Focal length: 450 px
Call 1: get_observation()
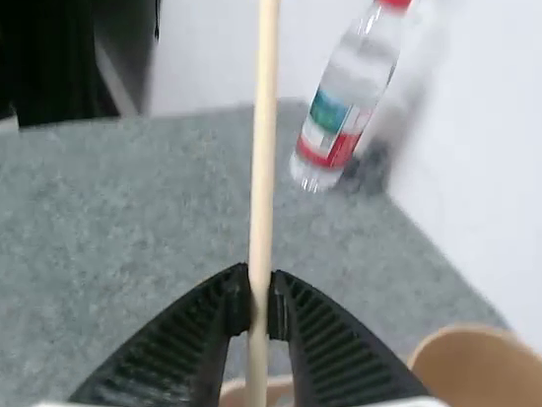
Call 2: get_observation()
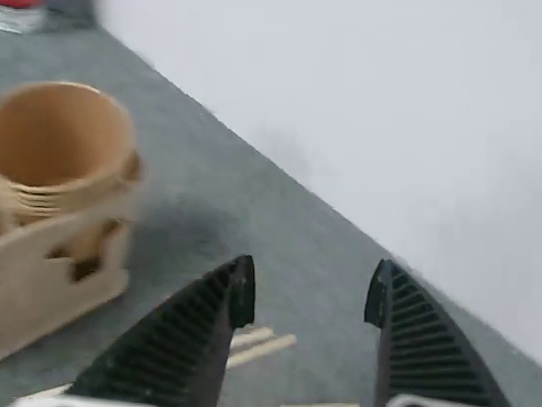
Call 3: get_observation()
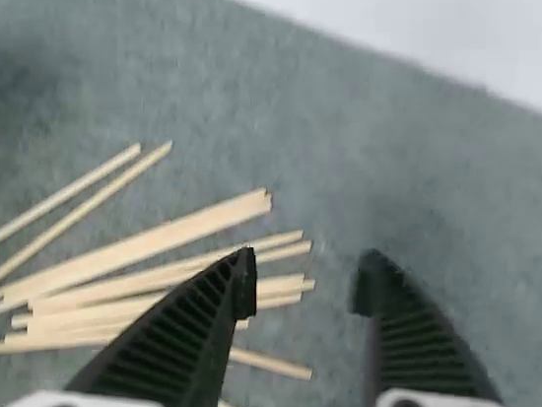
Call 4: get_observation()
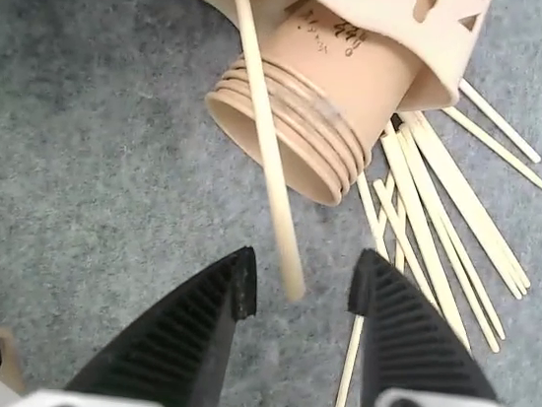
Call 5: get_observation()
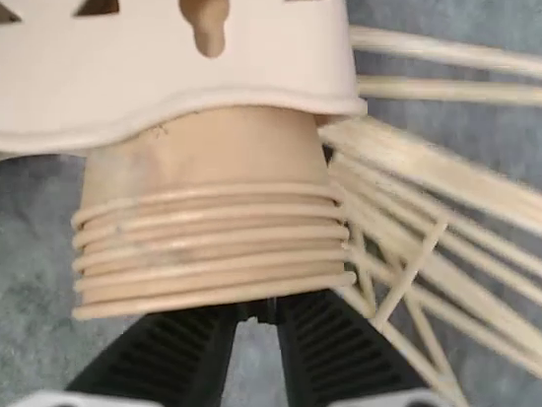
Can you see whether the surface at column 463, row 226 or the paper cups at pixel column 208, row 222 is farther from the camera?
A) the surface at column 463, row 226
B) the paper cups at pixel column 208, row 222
A
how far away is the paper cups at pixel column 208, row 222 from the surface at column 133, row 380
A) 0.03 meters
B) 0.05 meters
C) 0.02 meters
A
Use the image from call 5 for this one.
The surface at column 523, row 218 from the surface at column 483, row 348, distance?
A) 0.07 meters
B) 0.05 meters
A
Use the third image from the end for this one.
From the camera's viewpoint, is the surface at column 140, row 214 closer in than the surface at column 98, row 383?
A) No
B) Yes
A
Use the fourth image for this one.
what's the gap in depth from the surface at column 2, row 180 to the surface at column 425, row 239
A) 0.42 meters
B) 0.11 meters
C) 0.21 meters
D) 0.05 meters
B
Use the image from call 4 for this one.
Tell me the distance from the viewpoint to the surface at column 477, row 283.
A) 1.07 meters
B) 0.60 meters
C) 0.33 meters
C
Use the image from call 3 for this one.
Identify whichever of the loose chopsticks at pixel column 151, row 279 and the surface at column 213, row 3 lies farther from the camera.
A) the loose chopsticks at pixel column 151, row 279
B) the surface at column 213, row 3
B
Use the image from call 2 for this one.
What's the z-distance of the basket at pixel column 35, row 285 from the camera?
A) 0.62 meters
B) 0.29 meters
B
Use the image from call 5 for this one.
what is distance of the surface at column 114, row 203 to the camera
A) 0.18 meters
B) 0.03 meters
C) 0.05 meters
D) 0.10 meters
D
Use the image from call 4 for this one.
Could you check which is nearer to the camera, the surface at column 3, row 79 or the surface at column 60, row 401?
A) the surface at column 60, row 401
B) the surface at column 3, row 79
A
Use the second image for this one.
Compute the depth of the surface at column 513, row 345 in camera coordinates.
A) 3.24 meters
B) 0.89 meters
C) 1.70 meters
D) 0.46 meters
D
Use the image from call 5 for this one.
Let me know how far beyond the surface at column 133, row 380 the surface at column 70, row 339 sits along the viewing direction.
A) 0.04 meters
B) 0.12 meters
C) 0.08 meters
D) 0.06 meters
B
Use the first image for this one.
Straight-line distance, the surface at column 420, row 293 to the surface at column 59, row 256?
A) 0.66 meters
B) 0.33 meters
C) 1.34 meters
B
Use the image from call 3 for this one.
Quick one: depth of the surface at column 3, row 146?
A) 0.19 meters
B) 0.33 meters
B
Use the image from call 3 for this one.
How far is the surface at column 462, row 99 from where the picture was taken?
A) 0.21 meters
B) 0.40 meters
B
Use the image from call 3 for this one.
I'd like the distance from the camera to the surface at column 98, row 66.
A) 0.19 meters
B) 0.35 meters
B
